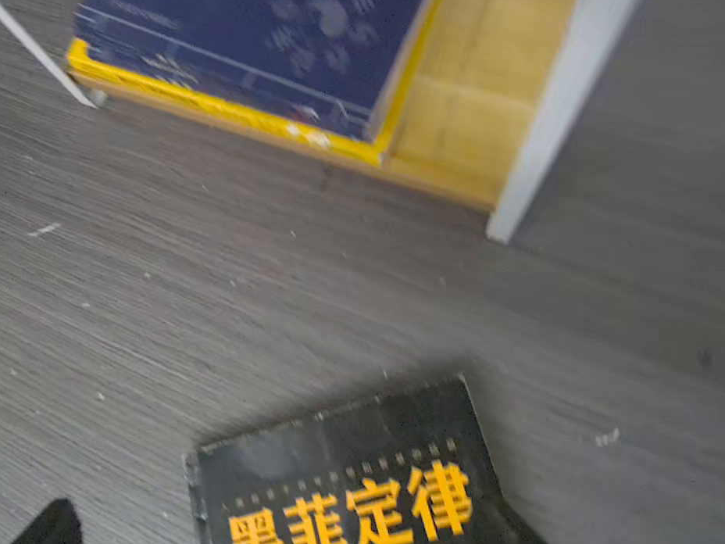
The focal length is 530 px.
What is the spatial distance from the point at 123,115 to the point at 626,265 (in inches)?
12.65

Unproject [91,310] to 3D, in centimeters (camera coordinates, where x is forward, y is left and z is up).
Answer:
(30.7, 16.9, -2.2)

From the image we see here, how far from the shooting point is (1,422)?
0.956 feet

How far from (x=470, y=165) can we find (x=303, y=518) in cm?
18.3

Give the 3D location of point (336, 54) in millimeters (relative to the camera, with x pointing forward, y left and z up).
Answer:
(255, 15, 102)

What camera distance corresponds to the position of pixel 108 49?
280 millimetres

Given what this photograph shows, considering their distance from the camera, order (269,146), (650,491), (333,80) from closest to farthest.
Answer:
(333,80), (650,491), (269,146)

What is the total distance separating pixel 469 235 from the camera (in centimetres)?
31.0

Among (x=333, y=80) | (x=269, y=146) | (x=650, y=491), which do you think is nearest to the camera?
(x=333, y=80)

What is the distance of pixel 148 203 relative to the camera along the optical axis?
32.3 cm

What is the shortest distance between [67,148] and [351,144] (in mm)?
210

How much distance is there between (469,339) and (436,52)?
5.86 inches

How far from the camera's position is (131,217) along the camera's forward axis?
1.053 ft

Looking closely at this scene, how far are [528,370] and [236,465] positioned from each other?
0.512 feet

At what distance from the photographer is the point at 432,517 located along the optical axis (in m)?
0.260

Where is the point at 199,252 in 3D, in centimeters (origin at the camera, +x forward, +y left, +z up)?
(31.4, 10.3, 1.1)

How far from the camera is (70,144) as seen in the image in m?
0.335

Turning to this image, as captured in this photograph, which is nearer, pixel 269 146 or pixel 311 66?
pixel 311 66

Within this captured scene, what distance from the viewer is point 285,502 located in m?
0.265

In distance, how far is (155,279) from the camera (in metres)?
0.311

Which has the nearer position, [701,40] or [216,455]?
[216,455]

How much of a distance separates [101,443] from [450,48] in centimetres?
28.7

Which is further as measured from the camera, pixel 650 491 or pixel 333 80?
pixel 650 491
